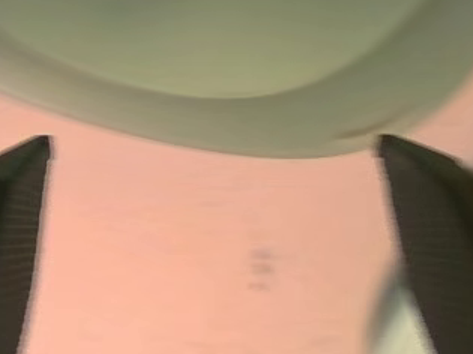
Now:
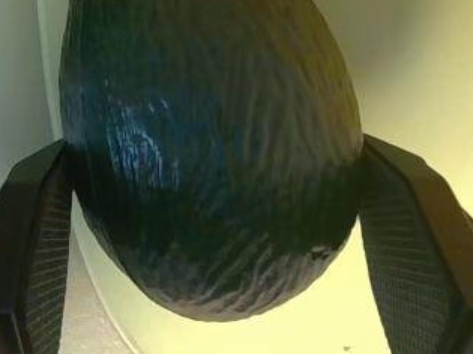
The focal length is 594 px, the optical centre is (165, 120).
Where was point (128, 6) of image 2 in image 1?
out of view
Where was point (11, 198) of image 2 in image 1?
on the gripper
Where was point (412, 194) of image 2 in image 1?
on the gripper
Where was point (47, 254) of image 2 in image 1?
on the gripper
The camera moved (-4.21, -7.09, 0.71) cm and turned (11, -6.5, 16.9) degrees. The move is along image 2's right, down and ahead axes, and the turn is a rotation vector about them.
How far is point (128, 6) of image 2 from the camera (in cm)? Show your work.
In image 1: out of view, so can't triangulate
Estimated depth ≈ 9.7 cm
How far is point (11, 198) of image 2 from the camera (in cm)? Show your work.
In image 1: it moves with the camera, so can't triangulate
Estimated depth ≈ 9.7 cm
